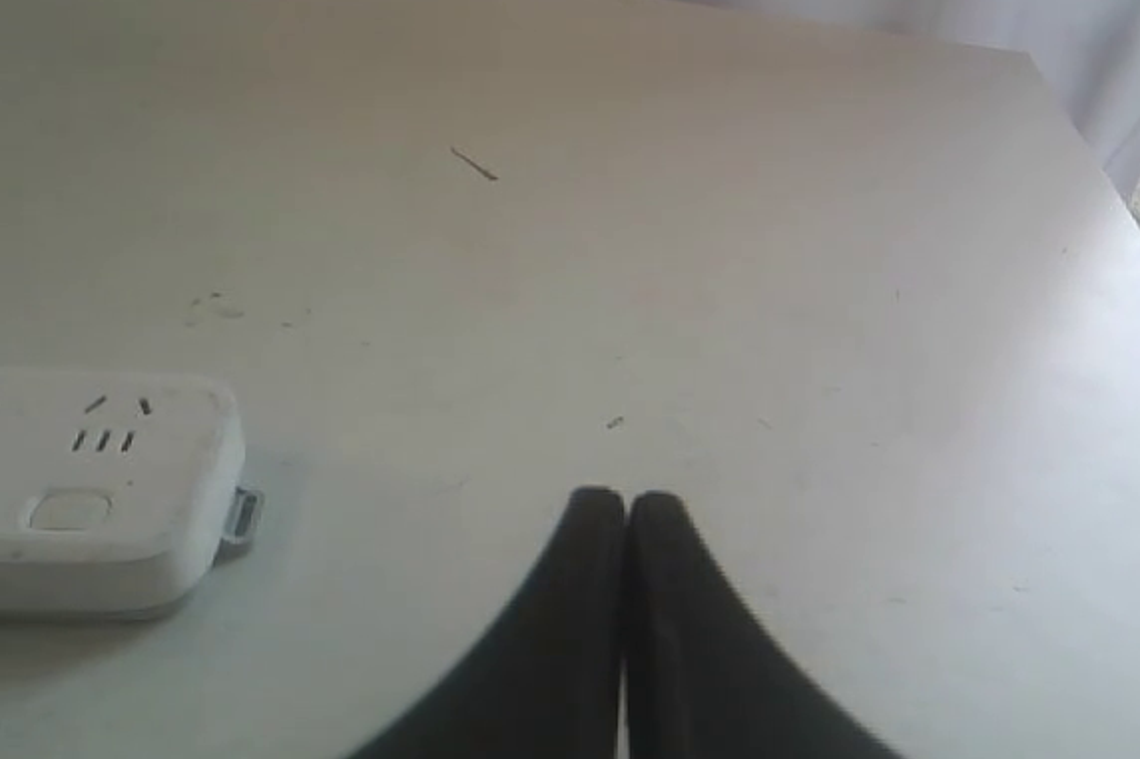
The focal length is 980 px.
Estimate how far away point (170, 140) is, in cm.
44.4
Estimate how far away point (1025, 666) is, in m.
0.275
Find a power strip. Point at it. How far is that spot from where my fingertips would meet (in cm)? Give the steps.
Where the fingertips would meet: at (623, 554), depth ≈ 12.0 cm
Power strip: at (104, 489), depth ≈ 25.2 cm
Ahead = object depth - fingertip depth = 25.2 - 12.0 = 13.2 cm
Right of the fingertips ≈ -13.2 cm
Down from the fingertips ≈ 1.8 cm
Straight-line distance = √(ahead² + right² + down²) = √(13.2² + (-13.2)² + 1.8²) = 18.8 cm
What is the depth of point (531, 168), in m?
0.461
